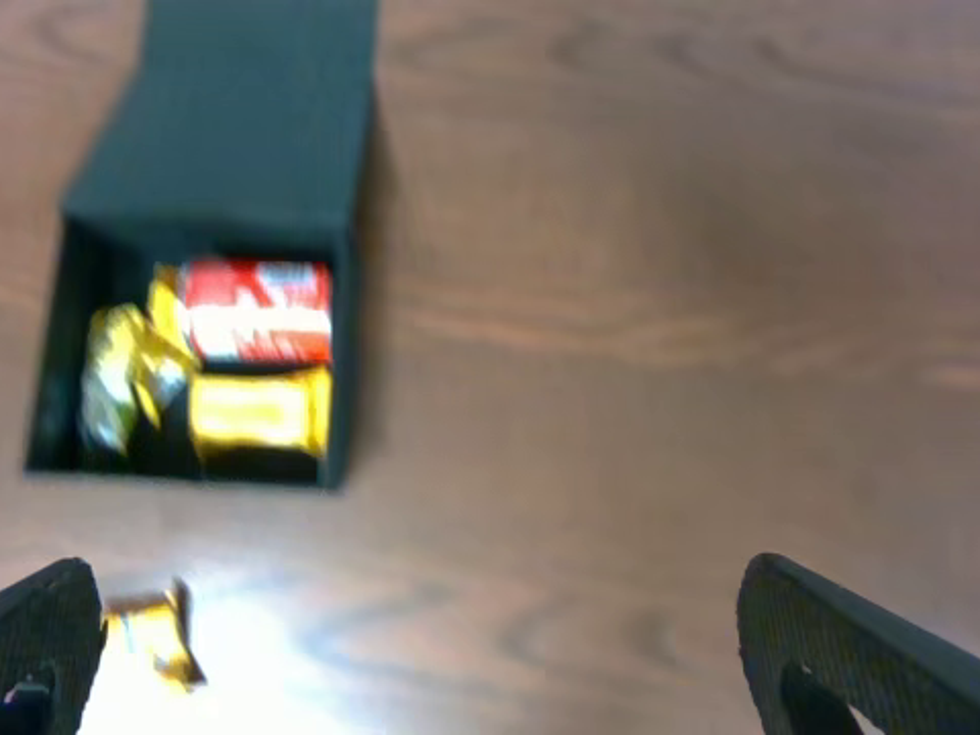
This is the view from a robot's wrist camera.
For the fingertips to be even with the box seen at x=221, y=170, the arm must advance 414 mm.
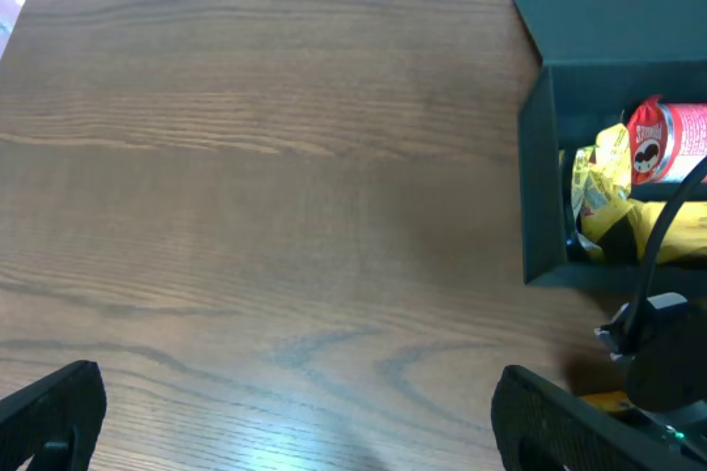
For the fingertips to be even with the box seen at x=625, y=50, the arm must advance 321 mm.
